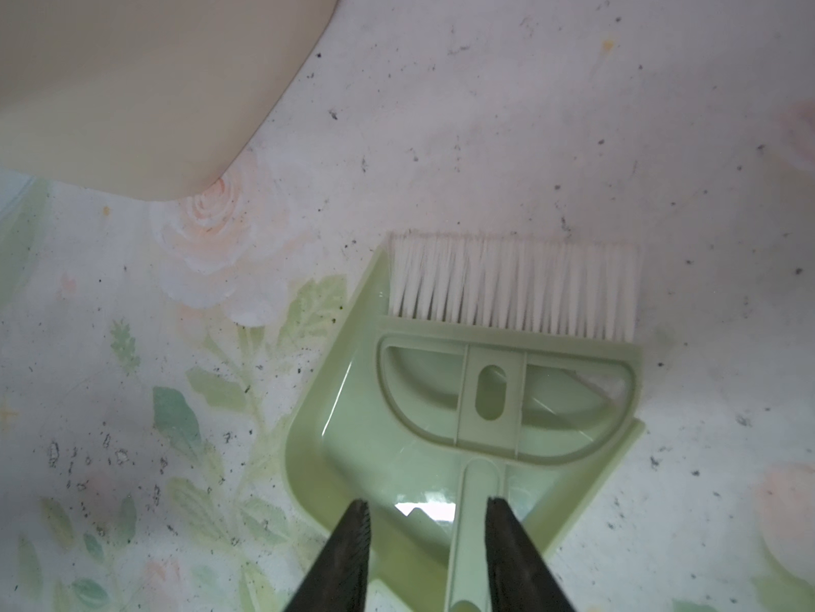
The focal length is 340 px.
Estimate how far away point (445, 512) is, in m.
0.165
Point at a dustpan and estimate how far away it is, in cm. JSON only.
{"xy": [373, 444], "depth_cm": 17.4}
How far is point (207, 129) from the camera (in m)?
0.165
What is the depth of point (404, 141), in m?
0.165
